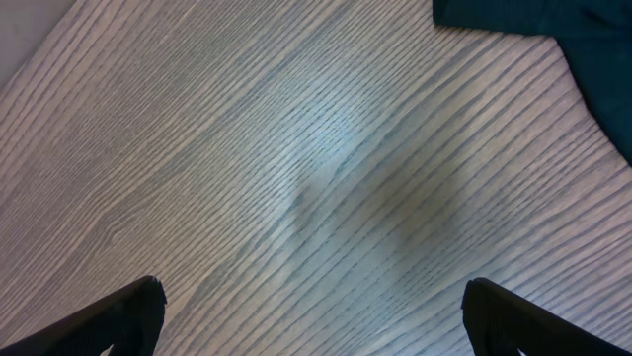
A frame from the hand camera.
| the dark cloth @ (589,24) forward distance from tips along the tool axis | 160 millimetres. |
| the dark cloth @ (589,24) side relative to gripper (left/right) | Right. |
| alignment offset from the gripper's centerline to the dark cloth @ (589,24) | Right by 179 millimetres; up by 75 millimetres. |
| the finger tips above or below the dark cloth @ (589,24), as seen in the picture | Below. |
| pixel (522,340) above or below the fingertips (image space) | Below. |
